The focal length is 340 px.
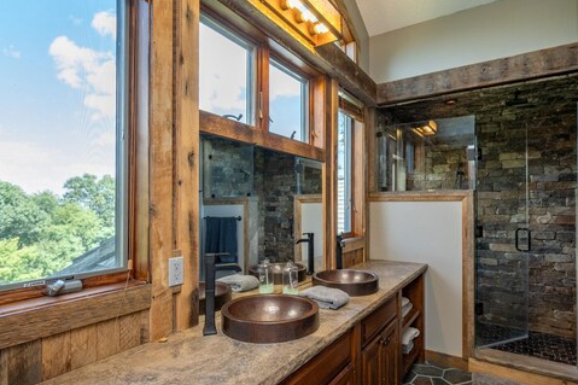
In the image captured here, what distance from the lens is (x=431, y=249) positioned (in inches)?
113

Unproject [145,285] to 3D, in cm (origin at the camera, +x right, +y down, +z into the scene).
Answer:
(-52, 34, 123)

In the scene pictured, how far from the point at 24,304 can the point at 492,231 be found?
3.89 metres

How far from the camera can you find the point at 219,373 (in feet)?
3.31

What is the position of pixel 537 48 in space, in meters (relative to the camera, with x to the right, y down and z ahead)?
(1.82, -1.05, 2.44)

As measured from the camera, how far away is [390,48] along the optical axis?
10.1 ft

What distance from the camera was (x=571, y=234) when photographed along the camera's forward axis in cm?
318

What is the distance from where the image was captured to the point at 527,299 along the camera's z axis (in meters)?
3.33

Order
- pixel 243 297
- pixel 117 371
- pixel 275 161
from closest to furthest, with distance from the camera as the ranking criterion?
pixel 117 371 → pixel 243 297 → pixel 275 161

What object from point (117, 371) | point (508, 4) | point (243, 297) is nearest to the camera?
point (117, 371)

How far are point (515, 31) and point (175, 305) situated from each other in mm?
2996

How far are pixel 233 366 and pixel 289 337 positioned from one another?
25cm

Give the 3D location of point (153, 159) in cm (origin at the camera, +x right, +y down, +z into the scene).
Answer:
(-50, -12, 126)

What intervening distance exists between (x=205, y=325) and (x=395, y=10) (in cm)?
292

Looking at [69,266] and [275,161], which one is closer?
[69,266]

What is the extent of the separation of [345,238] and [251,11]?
1.87 m

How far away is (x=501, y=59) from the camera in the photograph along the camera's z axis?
2.56 metres

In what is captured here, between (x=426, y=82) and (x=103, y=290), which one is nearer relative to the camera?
(x=103, y=290)

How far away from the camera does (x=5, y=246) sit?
99 centimetres

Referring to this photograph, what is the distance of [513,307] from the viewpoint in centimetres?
338

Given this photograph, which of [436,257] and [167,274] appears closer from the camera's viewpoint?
[167,274]

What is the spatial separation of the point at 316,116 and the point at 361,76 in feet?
2.25

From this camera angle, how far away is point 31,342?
953 mm
